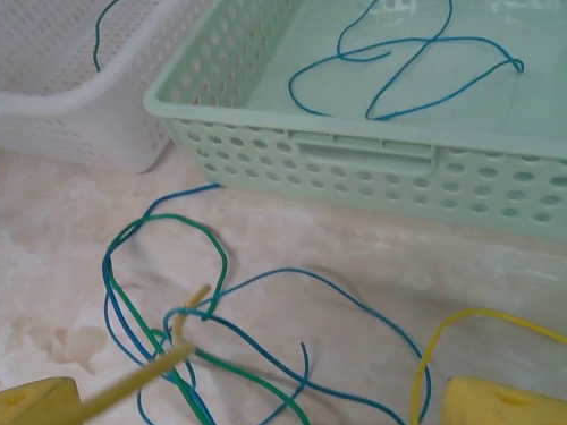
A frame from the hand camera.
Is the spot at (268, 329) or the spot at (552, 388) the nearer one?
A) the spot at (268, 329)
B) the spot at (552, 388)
B) the spot at (552, 388)
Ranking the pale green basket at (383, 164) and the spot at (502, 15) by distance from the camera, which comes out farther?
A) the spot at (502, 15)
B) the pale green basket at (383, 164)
A) the spot at (502, 15)
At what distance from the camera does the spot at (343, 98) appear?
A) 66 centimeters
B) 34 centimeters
B) 34 centimeters
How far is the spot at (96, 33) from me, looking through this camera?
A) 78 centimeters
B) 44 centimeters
B) 44 centimeters
